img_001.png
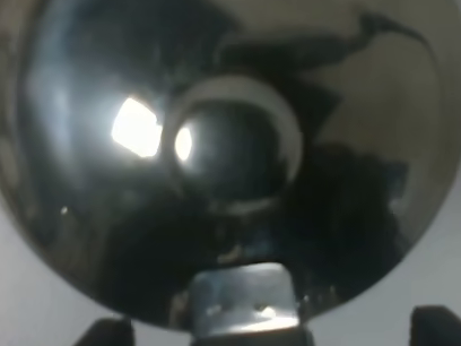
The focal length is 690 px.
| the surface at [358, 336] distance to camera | 22 cm. |
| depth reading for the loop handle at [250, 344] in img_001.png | 11 cm. |
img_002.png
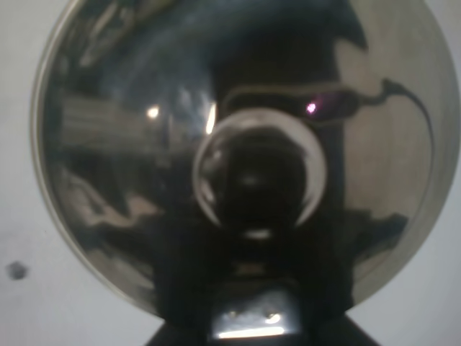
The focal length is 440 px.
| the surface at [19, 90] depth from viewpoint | 19 cm. |
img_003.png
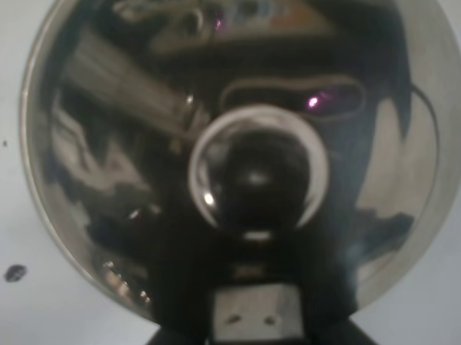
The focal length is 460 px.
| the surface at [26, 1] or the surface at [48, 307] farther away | The surface at [48, 307]. |
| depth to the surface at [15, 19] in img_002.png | 18 cm. |
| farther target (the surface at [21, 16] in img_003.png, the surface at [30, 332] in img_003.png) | The surface at [30, 332] in img_003.png. |
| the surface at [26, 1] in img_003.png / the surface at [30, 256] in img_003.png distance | 13 cm. |
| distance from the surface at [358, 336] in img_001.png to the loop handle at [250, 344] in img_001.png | 12 cm. |
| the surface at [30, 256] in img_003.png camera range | 24 cm. |
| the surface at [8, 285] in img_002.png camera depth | 21 cm. |
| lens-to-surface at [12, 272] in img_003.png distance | 24 cm. |
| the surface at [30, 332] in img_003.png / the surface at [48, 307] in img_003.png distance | 2 cm. |
